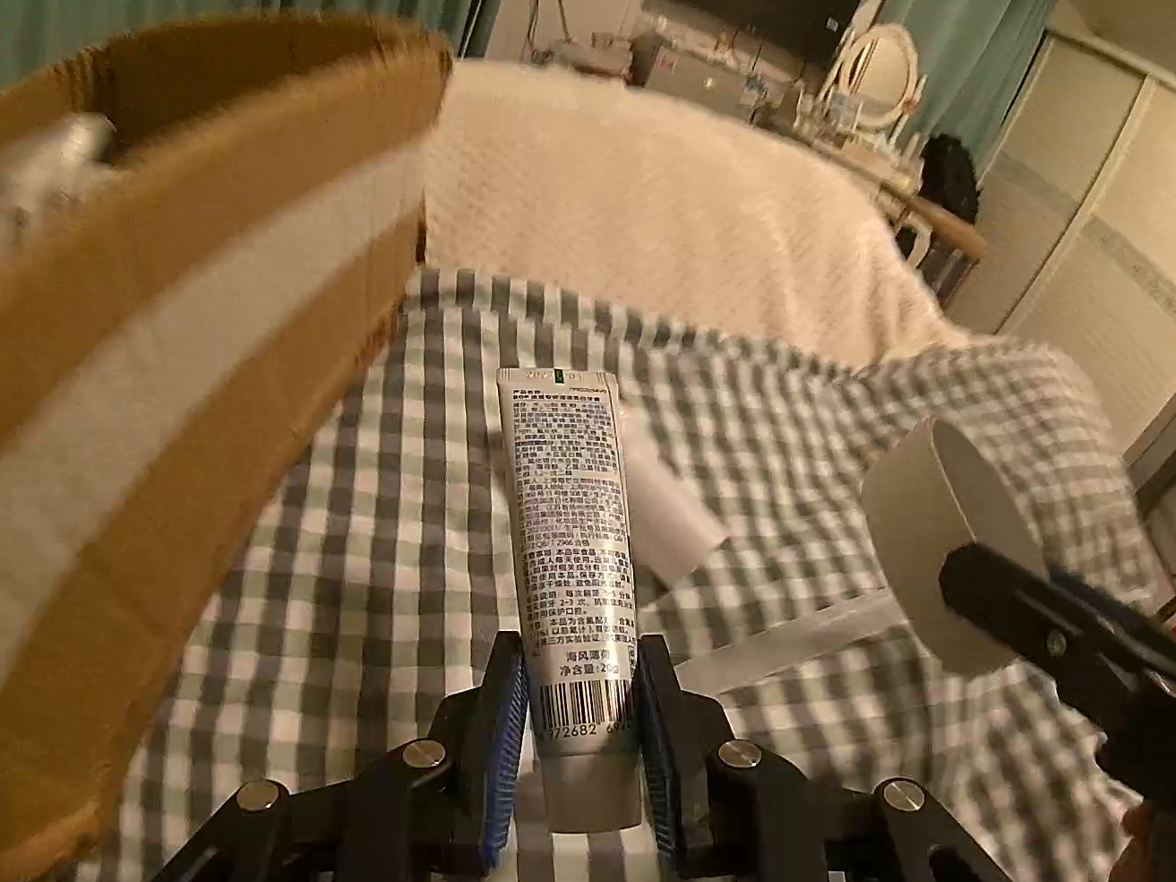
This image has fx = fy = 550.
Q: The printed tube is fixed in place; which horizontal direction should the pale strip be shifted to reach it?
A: Left.
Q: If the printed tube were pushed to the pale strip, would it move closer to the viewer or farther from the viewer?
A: Farther.
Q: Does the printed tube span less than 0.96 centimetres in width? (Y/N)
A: N.
